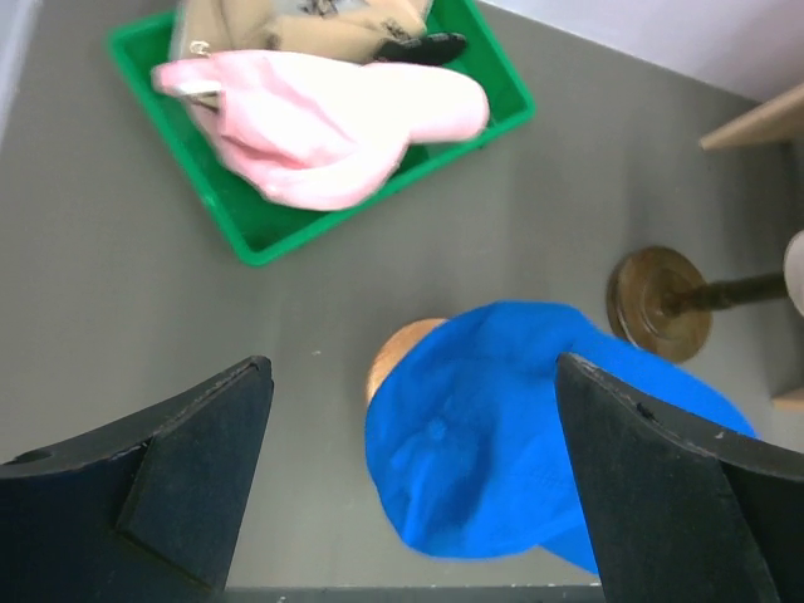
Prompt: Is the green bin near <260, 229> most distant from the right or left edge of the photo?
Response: Right

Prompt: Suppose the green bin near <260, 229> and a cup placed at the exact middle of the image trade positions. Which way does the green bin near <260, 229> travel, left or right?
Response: Right

